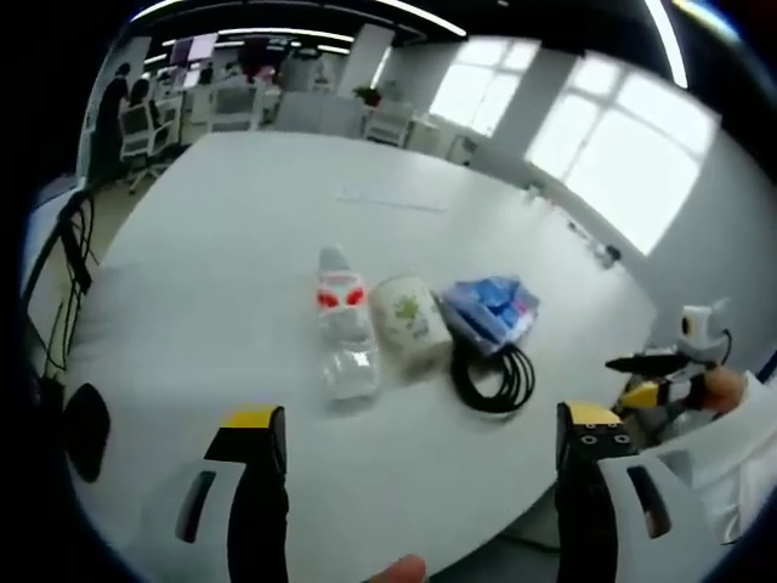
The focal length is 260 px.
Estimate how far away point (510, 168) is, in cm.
262.0
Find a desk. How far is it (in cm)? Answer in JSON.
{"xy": [243, 219], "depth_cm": 33.7}
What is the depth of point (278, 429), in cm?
8.8
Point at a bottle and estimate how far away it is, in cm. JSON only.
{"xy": [345, 328], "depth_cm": 23.0}
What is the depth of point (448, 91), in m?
3.19
